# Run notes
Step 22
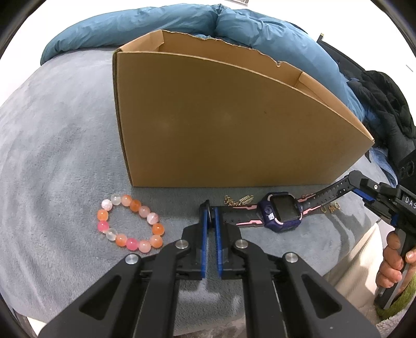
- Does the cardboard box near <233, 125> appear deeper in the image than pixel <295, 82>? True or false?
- False.
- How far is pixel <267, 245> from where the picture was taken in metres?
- Seen from the camera, pixel <267, 245> lies at a depth of 0.130 m.
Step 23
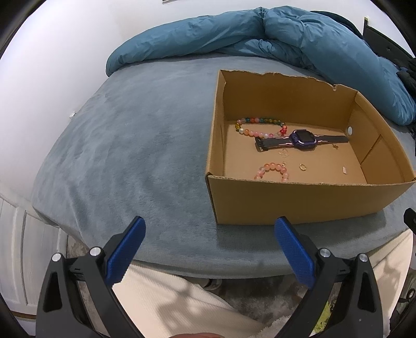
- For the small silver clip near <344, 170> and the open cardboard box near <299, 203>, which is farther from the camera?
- Between the small silver clip near <344, 170> and the open cardboard box near <299, 203>, the greater distance from the camera belongs to the small silver clip.
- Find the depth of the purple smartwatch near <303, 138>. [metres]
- The estimated depth of the purple smartwatch near <303, 138> from the camera is 0.247 m.
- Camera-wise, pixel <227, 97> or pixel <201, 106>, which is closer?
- Between pixel <227, 97> and pixel <201, 106>, the one that comes first in depth is pixel <227, 97>.
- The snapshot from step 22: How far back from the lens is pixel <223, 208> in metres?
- From the look of it, pixel <223, 208> is 0.141 m from the camera.
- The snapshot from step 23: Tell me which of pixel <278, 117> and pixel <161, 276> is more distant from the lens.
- Depth comparison of pixel <278, 117> and pixel <161, 276>: the farther is pixel <278, 117>.
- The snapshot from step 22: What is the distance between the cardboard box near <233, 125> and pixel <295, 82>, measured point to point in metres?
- The distance of the cardboard box near <233, 125> from pixel <295, 82> is about 0.302 m.
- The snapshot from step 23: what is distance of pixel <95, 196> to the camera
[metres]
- Pixel <95, 196> lies at roughly 0.236 m from the camera.
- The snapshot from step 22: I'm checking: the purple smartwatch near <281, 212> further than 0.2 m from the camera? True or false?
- False.
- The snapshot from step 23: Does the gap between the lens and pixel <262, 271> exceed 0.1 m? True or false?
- True.
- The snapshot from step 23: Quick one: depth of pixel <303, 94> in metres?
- Pixel <303, 94> is at a depth of 0.231 m.
